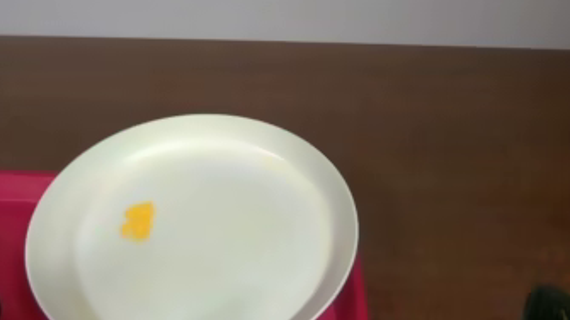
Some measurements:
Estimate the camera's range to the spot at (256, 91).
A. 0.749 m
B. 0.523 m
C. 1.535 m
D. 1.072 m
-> B.
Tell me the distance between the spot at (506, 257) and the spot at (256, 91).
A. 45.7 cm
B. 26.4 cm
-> B.
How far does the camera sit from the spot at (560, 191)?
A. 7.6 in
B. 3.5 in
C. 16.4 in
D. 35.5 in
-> C.
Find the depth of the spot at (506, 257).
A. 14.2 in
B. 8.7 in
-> A.
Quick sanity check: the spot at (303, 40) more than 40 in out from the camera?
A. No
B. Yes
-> A.
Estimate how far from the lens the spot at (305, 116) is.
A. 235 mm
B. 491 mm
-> B.
